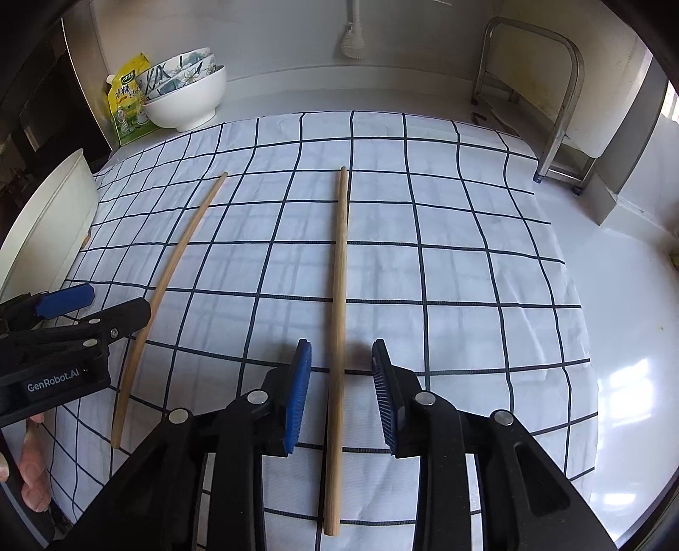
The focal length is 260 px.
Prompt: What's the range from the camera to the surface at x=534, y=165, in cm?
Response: around 16.8 centimeters

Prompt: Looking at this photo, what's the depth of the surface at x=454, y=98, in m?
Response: around 0.300 meters

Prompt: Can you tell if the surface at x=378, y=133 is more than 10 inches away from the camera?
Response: no

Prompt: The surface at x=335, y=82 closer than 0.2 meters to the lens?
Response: no

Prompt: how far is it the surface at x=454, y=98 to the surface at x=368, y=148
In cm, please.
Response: around 25.6 centimeters

